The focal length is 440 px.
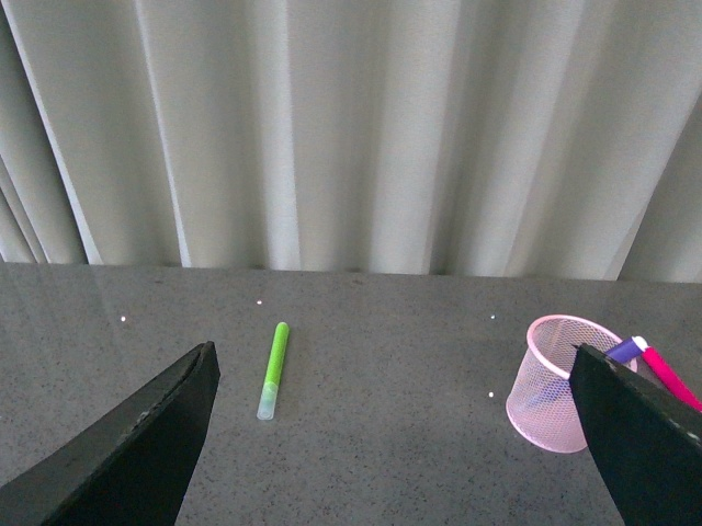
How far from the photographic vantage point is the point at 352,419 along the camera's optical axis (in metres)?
0.424

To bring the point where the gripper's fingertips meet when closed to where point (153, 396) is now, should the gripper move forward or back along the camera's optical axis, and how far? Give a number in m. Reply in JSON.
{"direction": "back", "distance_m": 0.023}

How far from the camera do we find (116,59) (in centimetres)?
51.1

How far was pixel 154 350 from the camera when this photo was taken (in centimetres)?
49.1

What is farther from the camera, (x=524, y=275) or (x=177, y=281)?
(x=524, y=275)

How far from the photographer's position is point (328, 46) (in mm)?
486

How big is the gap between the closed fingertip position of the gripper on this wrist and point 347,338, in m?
0.428

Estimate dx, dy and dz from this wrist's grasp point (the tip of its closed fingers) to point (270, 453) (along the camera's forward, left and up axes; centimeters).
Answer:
(28.5, 8.0, -14.2)

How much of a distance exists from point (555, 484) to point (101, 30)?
0.657 m

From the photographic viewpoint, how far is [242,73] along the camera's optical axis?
525mm

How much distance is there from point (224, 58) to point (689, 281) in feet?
2.454

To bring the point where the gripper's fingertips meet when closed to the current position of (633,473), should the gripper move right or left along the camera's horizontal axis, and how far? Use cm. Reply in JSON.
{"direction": "right", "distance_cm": 4.4}

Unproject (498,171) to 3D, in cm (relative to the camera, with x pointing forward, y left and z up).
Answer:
(57.4, -19.5, 12.9)

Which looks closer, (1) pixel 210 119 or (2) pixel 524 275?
(1) pixel 210 119

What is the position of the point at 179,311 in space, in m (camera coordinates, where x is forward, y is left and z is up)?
(0.555, 0.218, -0.054)

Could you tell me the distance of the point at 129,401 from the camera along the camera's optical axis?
3.03 inches

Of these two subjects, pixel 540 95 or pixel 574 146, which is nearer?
pixel 540 95

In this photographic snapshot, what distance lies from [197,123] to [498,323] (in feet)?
1.495

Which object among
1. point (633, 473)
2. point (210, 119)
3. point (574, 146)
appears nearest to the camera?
point (633, 473)

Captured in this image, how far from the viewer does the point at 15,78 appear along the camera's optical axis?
1.660 ft

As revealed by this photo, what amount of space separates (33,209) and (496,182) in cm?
62.3

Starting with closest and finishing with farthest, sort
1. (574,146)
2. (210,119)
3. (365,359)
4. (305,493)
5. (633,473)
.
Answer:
(633,473) < (305,493) < (365,359) < (210,119) < (574,146)

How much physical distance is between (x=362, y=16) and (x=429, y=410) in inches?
16.82

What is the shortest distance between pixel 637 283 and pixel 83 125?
2.650ft

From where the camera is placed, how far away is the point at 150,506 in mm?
74

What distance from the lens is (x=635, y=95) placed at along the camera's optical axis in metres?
0.528

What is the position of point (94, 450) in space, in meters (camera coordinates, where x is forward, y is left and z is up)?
(0.065, 0.039, -0.027)
